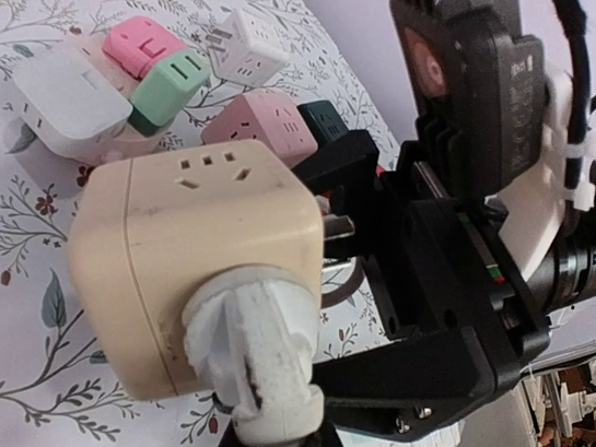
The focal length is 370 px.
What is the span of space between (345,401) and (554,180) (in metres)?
0.08

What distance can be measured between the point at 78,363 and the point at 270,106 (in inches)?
8.72

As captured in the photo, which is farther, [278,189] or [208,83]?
[208,83]

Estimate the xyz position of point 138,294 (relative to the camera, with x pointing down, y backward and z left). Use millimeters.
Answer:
(16, -76, 35)

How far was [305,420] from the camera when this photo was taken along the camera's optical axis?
6.7cm

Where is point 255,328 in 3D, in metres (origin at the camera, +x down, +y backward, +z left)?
(0.020, -0.070, 0.008)

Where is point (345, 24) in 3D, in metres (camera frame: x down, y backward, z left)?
(-0.400, -0.677, -0.098)

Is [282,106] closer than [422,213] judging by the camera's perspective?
No

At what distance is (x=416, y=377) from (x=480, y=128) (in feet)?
0.21

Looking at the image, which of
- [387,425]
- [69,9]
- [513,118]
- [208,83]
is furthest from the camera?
[208,83]

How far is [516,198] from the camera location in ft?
0.34

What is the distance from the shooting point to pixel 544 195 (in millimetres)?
90

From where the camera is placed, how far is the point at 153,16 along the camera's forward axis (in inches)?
12.38

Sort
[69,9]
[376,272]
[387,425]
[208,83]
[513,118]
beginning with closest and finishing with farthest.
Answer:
[513,118] < [387,425] < [376,272] < [69,9] < [208,83]

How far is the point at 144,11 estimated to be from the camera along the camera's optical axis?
0.31m

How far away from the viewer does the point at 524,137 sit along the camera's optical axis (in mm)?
72

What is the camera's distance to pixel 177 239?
0.07 m

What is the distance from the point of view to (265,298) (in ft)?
0.24

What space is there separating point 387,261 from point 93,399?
0.17 metres

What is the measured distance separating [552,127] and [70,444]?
0.23 metres

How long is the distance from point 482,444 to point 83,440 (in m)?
0.56

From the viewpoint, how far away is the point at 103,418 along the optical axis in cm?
15.9

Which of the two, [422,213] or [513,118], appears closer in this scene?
[513,118]
